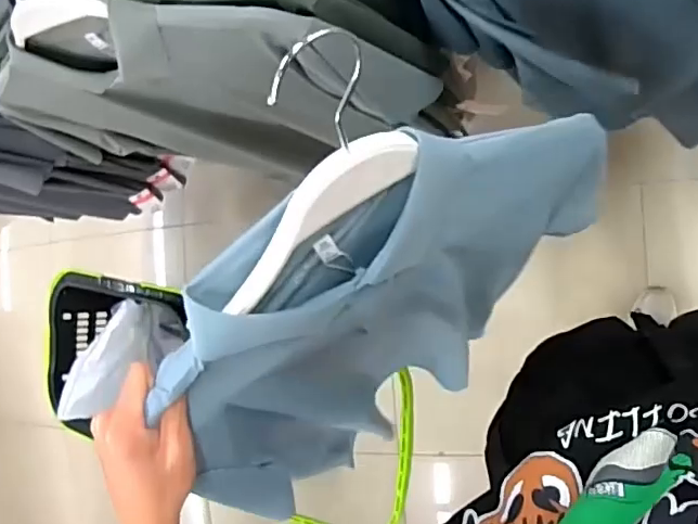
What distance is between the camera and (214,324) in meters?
0.404

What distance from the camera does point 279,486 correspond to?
2.037ft

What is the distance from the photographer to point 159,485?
1.393 feet

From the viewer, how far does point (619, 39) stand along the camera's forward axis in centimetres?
57.5

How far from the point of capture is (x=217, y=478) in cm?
51.7

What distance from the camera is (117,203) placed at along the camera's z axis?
50.01 inches

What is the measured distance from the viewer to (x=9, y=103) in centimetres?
68.2

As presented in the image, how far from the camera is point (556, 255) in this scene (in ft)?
4.882

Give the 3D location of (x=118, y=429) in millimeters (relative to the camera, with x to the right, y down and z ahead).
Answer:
(-157, 107, 416)

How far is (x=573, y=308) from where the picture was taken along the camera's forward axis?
1.374m
